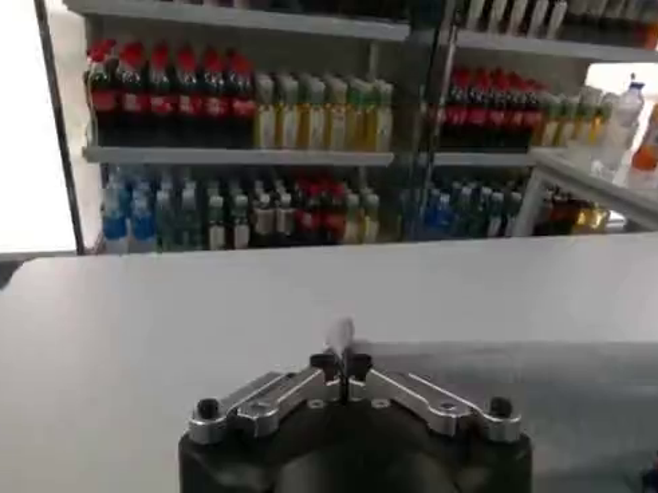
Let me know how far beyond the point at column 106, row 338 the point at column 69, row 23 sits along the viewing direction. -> 26.6in behind.
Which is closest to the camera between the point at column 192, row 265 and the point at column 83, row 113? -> Pretty sure it's the point at column 192, row 265.
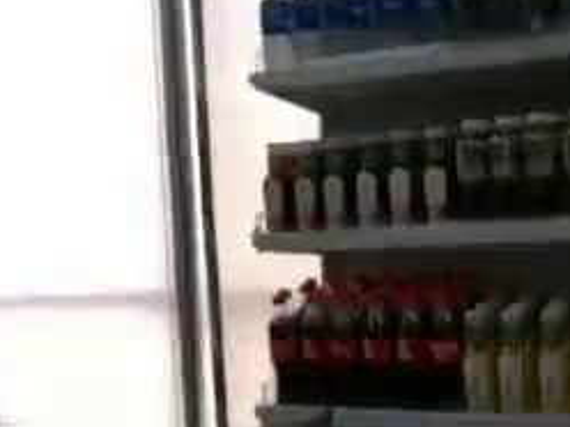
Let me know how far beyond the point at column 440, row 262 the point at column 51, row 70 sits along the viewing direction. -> 42.7in behind.
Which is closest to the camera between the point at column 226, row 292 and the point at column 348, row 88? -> Pretty sure it's the point at column 348, row 88.
